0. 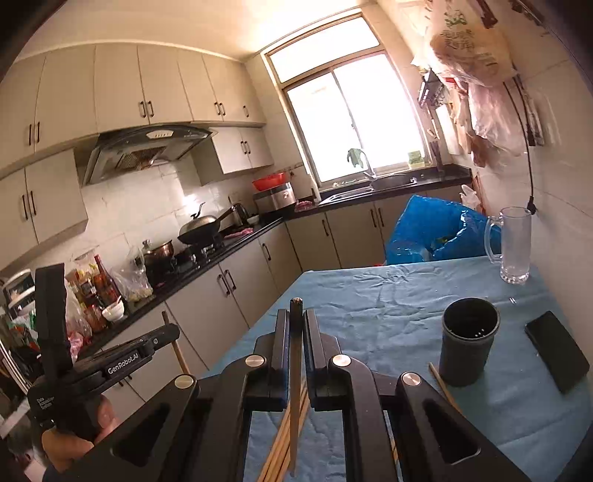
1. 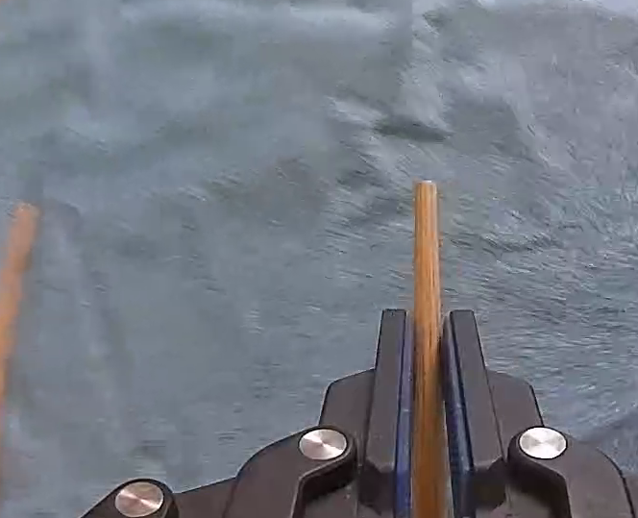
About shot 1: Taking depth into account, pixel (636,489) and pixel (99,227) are 18.7 centimeters apart.
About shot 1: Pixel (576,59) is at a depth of 16.0 centimeters.
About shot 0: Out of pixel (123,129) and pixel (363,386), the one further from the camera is pixel (123,129).
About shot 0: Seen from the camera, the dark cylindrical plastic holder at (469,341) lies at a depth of 18.1 centimeters.
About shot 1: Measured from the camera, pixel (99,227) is 20.4 centimeters away.
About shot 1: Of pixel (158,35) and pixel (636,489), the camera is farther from pixel (158,35).
